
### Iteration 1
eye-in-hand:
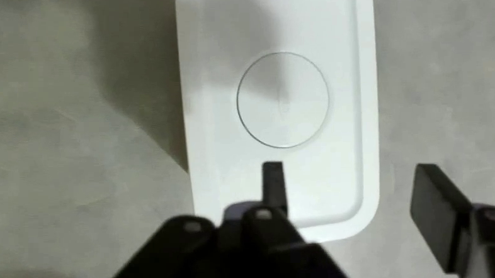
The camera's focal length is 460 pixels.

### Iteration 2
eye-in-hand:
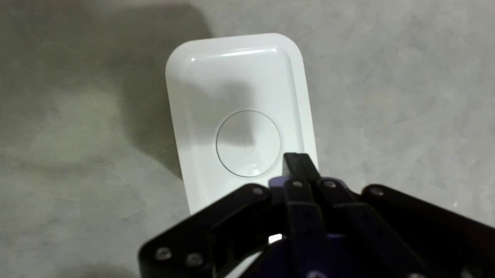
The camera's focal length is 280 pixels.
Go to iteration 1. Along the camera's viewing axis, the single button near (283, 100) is 24.1cm out.
